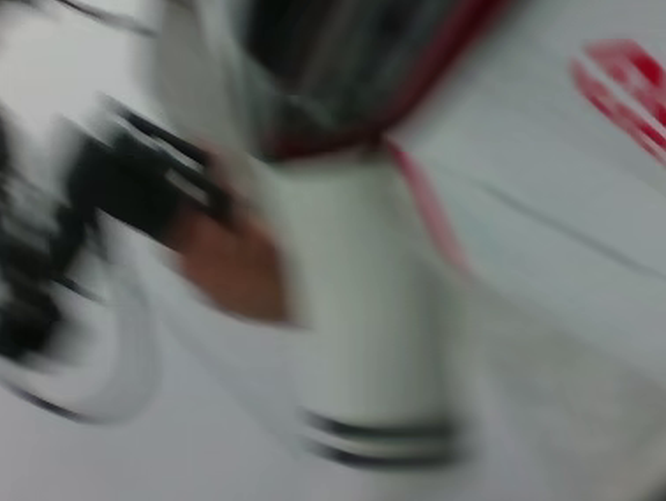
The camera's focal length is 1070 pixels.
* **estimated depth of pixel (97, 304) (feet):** 5
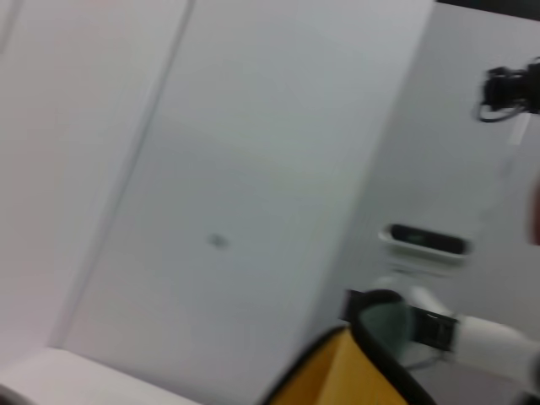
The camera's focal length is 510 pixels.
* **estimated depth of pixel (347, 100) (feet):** 3
